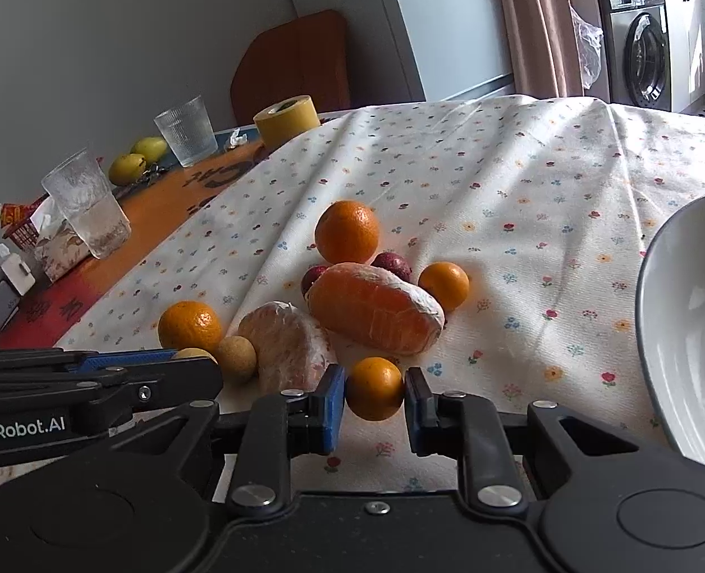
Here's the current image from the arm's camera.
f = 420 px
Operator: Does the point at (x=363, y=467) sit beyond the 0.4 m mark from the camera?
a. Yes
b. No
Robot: b. No
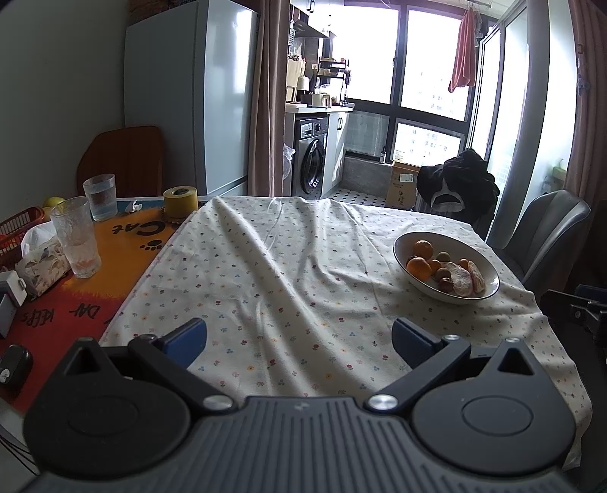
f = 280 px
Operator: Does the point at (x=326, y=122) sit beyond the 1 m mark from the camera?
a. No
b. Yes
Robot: b. Yes
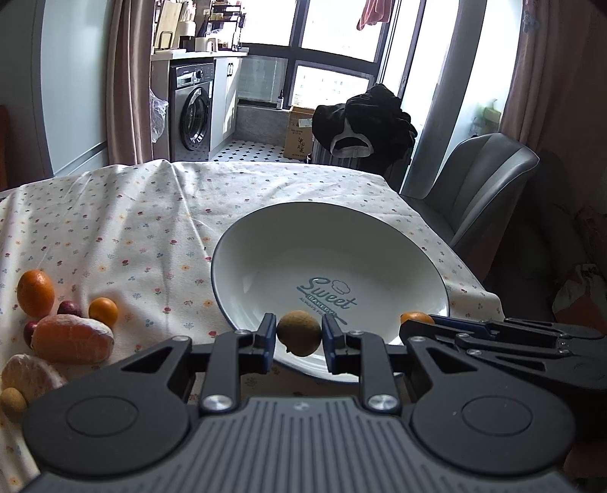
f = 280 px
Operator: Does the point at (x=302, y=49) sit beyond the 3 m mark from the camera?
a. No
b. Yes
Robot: a. No
